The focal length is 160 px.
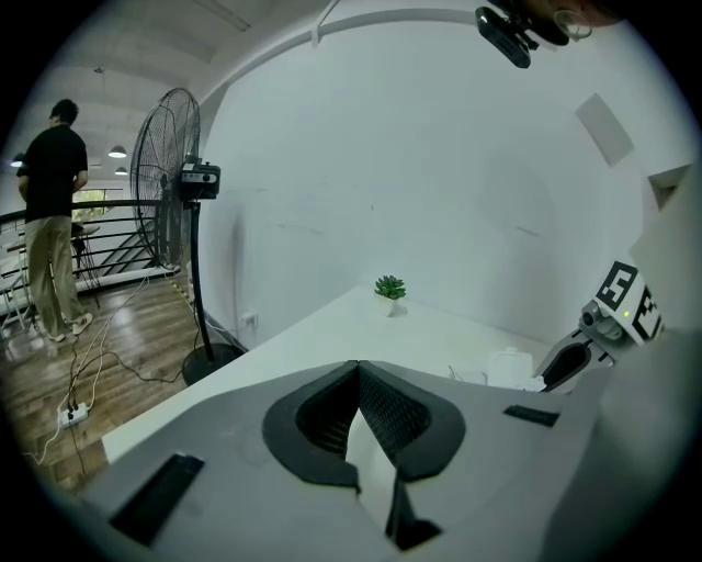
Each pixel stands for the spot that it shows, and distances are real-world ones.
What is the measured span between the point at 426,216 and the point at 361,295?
0.293 metres

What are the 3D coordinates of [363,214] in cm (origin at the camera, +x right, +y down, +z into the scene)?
(2.8, -21.3, 50.5)

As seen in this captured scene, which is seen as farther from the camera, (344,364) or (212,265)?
(212,265)

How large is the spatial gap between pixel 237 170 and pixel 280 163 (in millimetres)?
366

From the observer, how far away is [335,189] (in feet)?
1.724

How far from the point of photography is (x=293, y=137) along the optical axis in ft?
1.797

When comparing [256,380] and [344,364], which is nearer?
[344,364]

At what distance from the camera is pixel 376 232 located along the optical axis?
19.69 inches

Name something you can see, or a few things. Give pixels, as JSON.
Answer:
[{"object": "black pedestal fan", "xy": [165, 177]}]

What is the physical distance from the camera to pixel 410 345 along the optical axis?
0.885 ft

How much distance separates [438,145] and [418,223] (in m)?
0.252

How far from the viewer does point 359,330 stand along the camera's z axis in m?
0.284

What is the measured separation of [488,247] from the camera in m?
0.384

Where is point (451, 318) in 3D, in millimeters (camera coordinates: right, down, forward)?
(269, 105, 418)

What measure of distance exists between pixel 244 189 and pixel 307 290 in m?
0.647

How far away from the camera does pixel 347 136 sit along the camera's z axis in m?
0.471

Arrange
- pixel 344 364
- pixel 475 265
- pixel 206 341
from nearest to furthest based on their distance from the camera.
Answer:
pixel 344 364 < pixel 475 265 < pixel 206 341

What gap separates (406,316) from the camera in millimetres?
381
